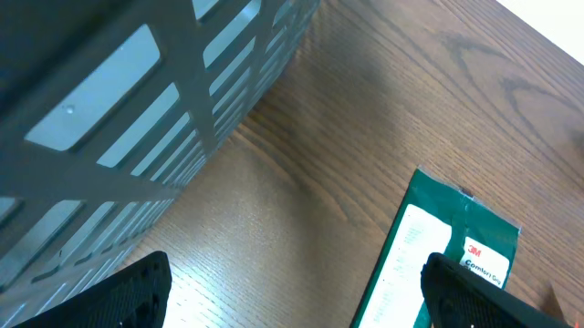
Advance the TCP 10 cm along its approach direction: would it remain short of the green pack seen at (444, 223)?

Yes

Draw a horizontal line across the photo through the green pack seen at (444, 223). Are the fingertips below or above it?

Below

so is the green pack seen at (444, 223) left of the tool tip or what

No

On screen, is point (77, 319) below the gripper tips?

Yes

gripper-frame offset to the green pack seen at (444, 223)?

15.6 cm to the right, 11.7 cm down and 17.7 cm forward

